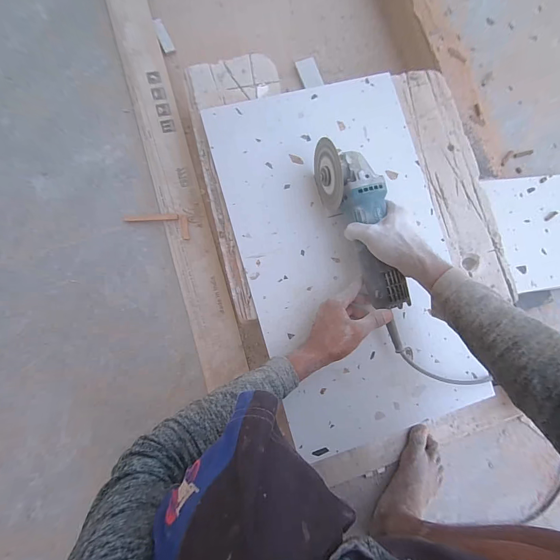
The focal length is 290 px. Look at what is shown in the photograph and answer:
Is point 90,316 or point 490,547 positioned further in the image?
point 90,316

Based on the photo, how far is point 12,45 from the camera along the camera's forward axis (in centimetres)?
58.1

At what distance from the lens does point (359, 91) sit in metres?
0.523

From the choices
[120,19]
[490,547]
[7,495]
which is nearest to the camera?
[490,547]

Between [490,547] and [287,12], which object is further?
[287,12]

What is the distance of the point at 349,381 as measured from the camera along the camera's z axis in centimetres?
46.8

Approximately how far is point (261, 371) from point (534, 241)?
0.644m

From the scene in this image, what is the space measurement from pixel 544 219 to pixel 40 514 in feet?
3.748

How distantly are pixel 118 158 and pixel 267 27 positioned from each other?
0.423 meters

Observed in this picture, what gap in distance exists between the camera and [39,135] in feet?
1.840

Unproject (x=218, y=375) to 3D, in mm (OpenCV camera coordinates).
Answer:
(-117, 182, 553)

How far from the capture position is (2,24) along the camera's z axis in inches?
23.24

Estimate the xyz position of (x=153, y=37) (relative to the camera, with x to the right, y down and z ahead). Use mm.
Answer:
(-258, -492, 604)

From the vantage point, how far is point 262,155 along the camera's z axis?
0.494 meters

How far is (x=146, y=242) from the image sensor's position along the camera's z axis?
0.577 meters

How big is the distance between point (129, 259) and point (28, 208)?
0.670ft

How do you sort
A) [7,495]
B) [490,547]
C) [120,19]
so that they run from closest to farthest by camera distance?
1. [490,547]
2. [7,495]
3. [120,19]

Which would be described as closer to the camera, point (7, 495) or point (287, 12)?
point (7, 495)

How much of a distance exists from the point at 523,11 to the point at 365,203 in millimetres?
773

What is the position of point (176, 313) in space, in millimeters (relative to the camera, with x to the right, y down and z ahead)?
(-198, 64, 559)

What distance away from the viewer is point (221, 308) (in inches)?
22.24

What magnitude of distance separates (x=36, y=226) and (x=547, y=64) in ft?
3.828

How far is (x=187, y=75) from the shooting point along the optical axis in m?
0.513
